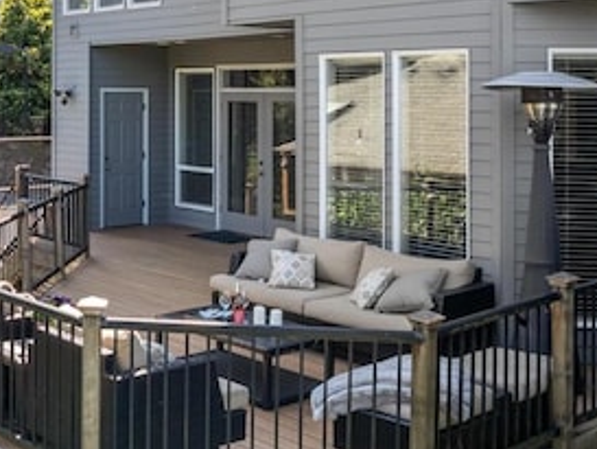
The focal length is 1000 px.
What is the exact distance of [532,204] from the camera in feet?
25.4

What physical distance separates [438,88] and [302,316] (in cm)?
230

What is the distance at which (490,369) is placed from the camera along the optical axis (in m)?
6.33

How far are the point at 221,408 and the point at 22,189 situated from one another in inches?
301

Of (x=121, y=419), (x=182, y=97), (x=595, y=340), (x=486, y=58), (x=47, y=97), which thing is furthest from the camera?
(x=47, y=97)

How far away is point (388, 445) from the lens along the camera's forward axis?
5.50 metres

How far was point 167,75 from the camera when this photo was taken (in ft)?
51.0

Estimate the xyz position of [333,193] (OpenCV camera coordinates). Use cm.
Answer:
(32, -30, 985)

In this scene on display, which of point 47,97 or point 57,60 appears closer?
point 57,60

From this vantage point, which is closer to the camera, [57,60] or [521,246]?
[521,246]

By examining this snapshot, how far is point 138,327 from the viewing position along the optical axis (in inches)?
209

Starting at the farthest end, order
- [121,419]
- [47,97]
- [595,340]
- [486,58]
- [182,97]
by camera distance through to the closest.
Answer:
[47,97] → [182,97] → [486,58] → [595,340] → [121,419]

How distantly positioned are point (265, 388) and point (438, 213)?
2648mm

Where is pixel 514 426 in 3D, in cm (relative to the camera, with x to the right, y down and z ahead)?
(124, 118, 614)

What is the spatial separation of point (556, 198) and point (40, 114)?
17894 millimetres

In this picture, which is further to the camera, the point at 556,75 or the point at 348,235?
the point at 348,235

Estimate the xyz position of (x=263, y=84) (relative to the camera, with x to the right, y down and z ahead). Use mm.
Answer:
(-492, -1923, 13876)

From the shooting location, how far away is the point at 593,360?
22.9ft

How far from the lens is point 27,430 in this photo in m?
5.73

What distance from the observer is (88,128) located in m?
14.9

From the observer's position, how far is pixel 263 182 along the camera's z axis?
1395 centimetres

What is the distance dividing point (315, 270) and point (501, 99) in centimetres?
223

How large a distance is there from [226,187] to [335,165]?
4977mm
